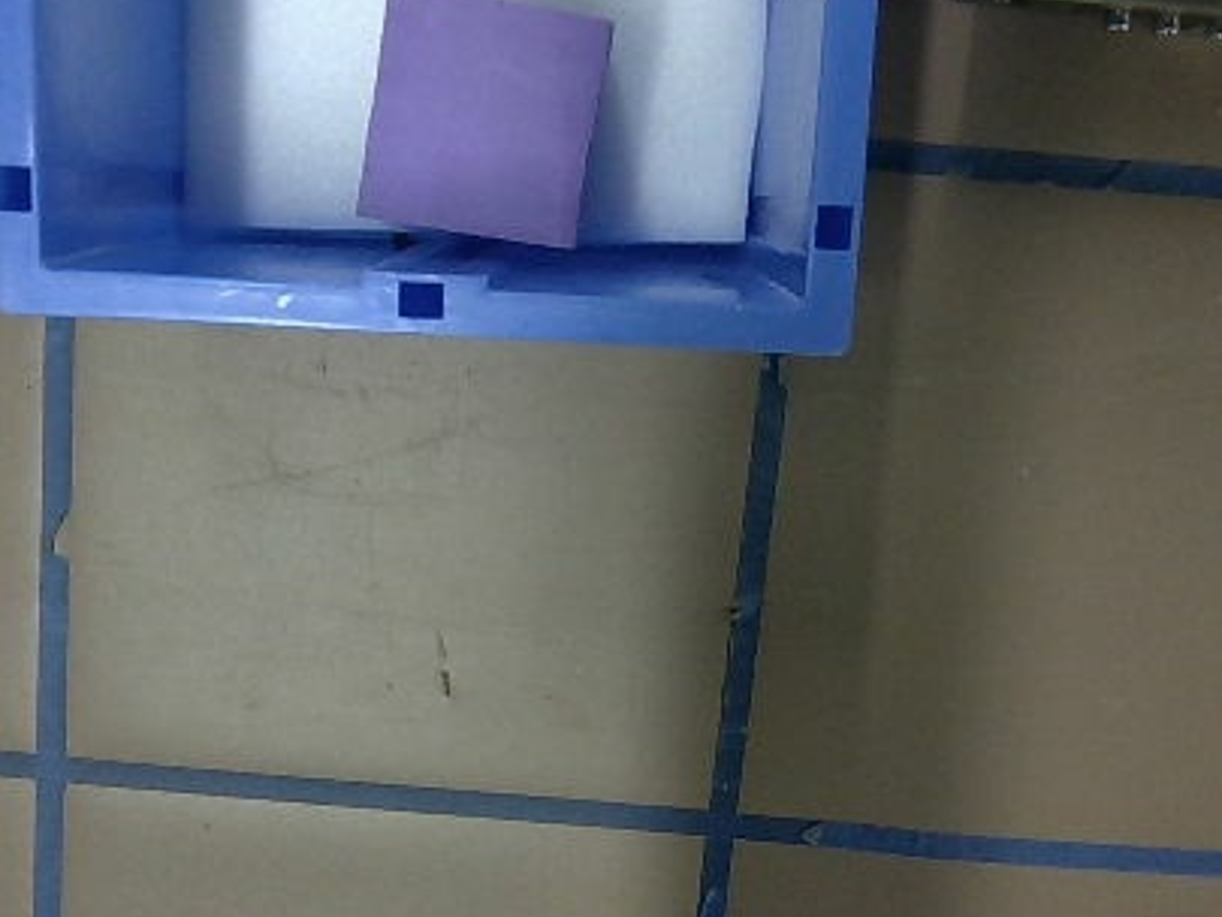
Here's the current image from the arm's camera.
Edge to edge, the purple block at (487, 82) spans 58 millimeters.
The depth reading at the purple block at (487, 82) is 364 millimeters.
